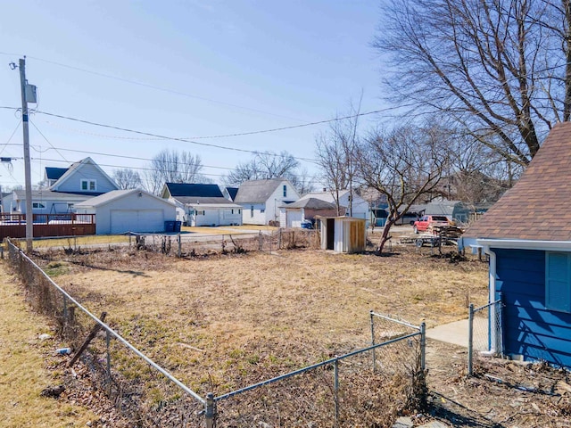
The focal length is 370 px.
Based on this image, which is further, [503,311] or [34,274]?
[34,274]

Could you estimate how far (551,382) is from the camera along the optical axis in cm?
492

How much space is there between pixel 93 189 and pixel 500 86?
37.7m

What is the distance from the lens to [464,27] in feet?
45.0

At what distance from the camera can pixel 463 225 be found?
31.9 metres

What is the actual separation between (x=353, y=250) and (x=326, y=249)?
180 centimetres

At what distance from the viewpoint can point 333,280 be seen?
12375 millimetres

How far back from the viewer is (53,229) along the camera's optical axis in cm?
2600

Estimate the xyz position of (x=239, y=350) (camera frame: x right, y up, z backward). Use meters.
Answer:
(-0.77, -2.29, -6.12)

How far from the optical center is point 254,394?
4648 millimetres

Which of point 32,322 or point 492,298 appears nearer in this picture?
point 492,298

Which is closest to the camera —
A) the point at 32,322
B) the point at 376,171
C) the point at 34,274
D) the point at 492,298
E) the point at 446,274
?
the point at 492,298

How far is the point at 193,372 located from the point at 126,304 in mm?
4556

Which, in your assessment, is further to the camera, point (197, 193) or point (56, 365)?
point (197, 193)

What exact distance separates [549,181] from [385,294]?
5286 mm

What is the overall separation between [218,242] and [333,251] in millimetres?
6954

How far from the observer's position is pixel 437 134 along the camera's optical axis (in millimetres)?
15859

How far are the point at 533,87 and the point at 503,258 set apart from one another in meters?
8.73

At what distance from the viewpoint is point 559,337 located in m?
5.28

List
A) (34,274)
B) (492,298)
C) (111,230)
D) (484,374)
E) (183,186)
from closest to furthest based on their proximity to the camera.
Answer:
(484,374) → (492,298) → (34,274) → (111,230) → (183,186)

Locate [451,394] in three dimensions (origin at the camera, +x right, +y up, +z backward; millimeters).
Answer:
(2096, -2289, -4641)

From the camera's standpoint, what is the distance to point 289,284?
37.9 feet

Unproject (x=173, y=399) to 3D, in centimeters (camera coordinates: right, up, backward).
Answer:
(-139, -231, -455)
